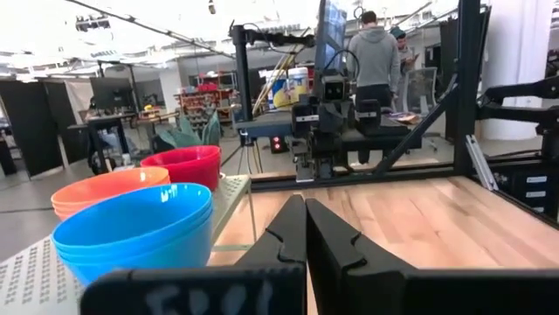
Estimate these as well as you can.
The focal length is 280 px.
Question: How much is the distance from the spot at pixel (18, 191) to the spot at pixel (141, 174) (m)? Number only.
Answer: 5.18

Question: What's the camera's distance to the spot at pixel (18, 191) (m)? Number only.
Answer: 4.06

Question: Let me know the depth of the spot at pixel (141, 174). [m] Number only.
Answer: 0.38

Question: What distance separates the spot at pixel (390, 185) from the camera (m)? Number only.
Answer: 0.84

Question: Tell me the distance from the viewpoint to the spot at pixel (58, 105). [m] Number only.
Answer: 4.68

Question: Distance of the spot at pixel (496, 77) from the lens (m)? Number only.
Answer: 3.92

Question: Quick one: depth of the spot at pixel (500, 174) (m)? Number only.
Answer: 0.84

